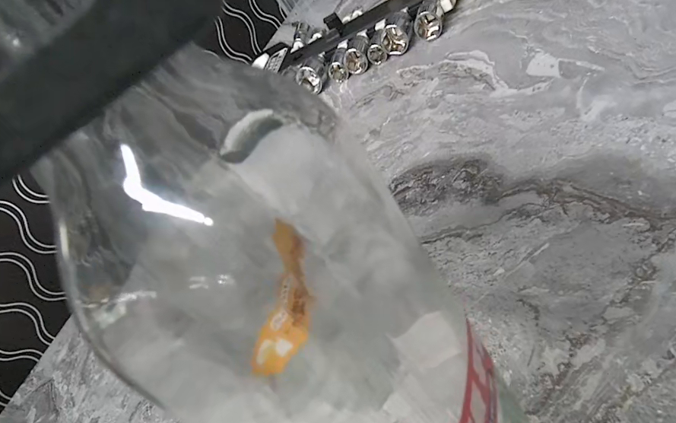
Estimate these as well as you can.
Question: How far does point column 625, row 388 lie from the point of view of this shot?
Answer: Looks like 21.0 cm.

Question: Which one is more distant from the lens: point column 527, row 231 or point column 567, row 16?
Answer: Point column 567, row 16 lies farther out.

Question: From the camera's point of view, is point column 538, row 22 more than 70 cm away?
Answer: no

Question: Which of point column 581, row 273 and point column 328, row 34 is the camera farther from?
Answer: Point column 328, row 34.

